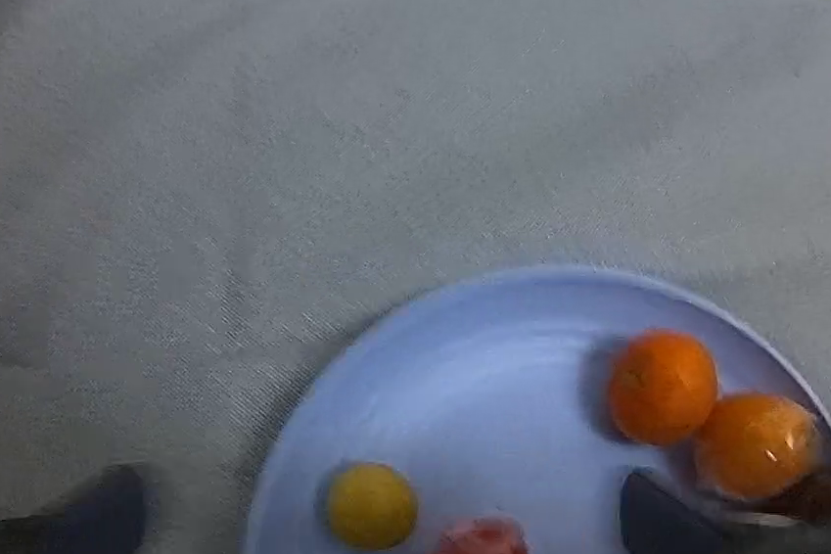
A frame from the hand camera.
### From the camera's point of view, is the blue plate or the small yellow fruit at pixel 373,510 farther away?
The blue plate.

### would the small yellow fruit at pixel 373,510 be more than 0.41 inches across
Yes.

